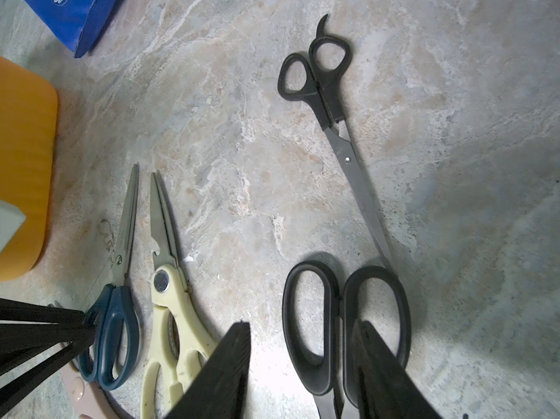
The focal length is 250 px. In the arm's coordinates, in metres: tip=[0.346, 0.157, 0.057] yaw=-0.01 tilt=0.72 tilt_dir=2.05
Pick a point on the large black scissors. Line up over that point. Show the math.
Large black scissors: at (338, 304)
Where the gripper would land: (330, 303)
Gap right in the picture ≈ 0.004 m
Gap up in the picture ≈ -0.001 m
Picture right, in the arm's axes = (cos(yaw), sin(yaw)) = (cos(-0.01), sin(-0.01)) = (1.000, -0.010)
Picture up, in the arm's axes = (-sin(yaw), cos(yaw)) = (0.010, 1.000)
Move = gap right * picture right + gap up * picture up = 0.004 * (1.000, -0.010) + (-0.001) * (0.010, 1.000) = (0.004, -0.001) m
Goal = tip + move = (0.346, 0.157) + (0.004, -0.001) = (0.350, 0.156) m
Distance to move = sqrt(0.004^2 + (-0.001)^2) = 0.004 m
Lined up before moving (within 0.02 m)? 0.004 < 0.02, so yes
